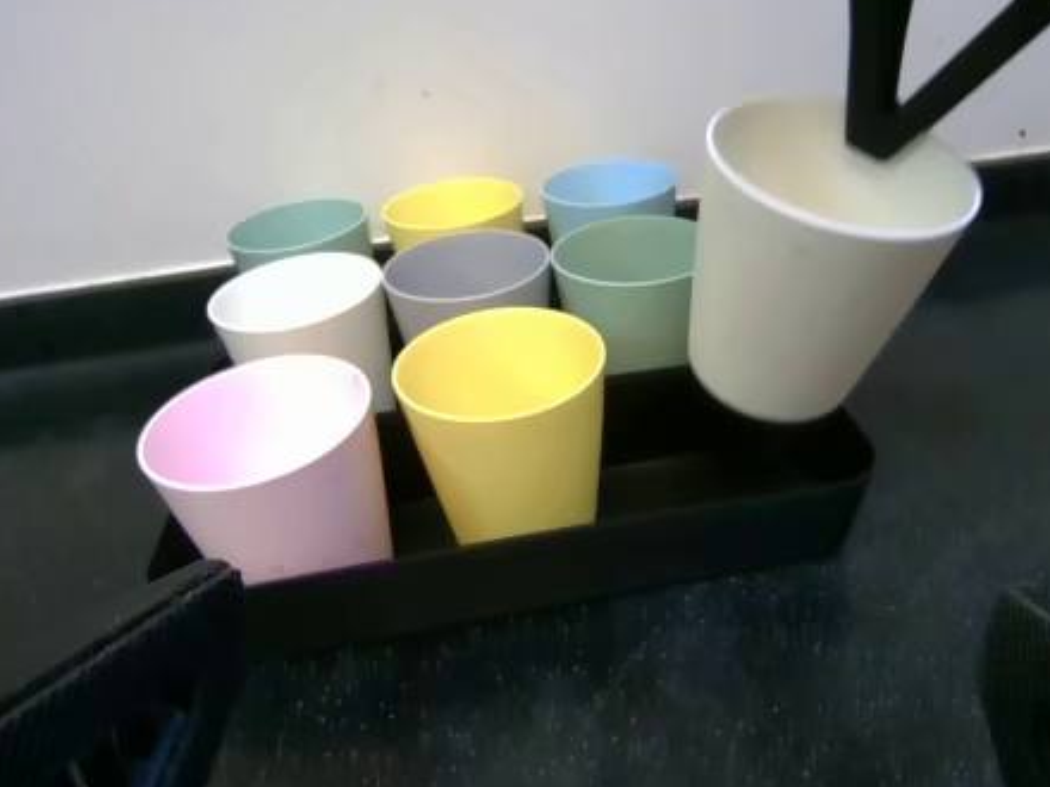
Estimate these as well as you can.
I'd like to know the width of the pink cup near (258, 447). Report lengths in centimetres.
about 6.9 cm
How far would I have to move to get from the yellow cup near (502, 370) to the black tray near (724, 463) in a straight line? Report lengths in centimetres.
about 11.6 cm
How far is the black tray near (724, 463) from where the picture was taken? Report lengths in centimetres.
about 35.6 cm
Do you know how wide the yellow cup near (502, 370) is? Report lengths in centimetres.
about 6.3 cm
